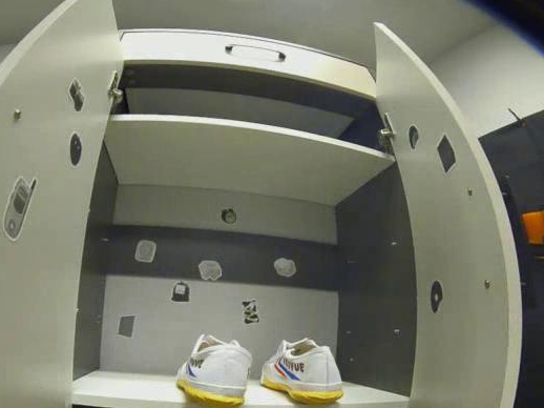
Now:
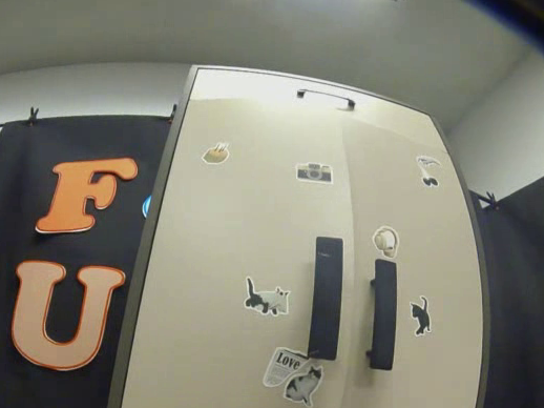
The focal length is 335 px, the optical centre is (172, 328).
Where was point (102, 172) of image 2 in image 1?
hidden
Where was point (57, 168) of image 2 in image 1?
out of view
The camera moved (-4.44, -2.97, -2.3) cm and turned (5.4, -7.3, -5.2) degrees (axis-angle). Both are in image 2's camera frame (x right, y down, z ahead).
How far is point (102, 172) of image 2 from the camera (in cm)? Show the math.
In image 1: hidden, so can't triangulate
Depth by eye ≈ 90.9 cm
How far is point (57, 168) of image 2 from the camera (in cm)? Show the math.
In image 1: out of view, so can't triangulate
Depth by eye ≈ 92.7 cm
